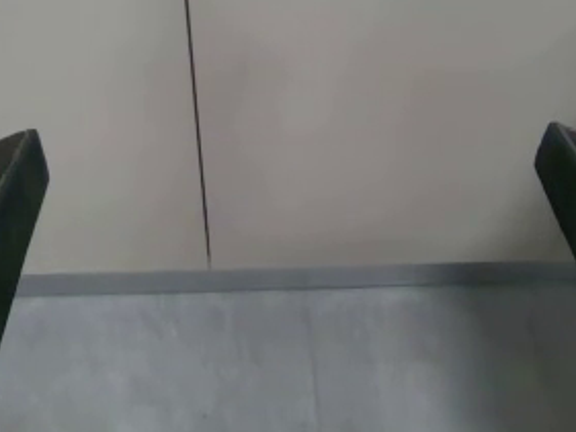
Input: For this image, is the camera closer to the spot at [236, 295] or not, when compared with the spot at [531, 91]?
Output: no
Input: Which object lies further away from the lens, the spot at [394, 93] or the spot at [146, 15]?
Output: spot at [394, 93]
Input: The spot at [179, 289] further away than the spot at [251, 173]?
Output: yes
Input: please estimate depth for the spot at [533, 293]
I need it in cm. A rough figure will do. Digits only.
Output: 93
Input: Estimate, in the real 3D scene, the distance from the spot at [251, 173] to the spot at [236, 295]. I need it in cm. A rough figure will do. Digits only.
Output: 27
